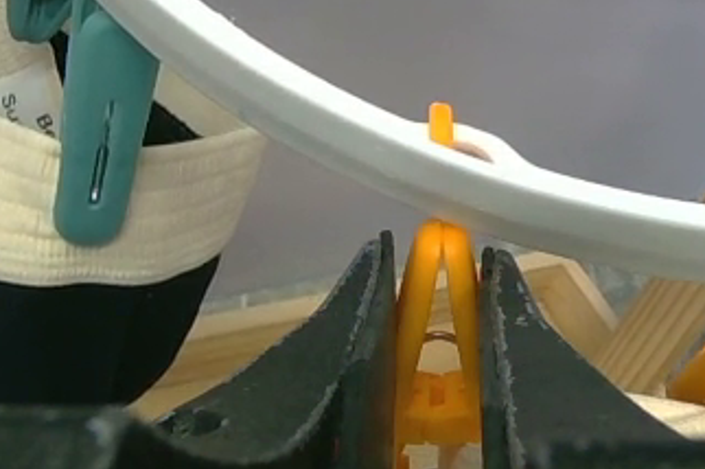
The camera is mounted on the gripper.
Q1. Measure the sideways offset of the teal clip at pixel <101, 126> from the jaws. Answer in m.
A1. 0.070 meters left

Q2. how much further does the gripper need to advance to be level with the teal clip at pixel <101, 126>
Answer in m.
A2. 0.032 meters

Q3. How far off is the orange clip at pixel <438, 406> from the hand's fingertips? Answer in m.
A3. 0.025 meters

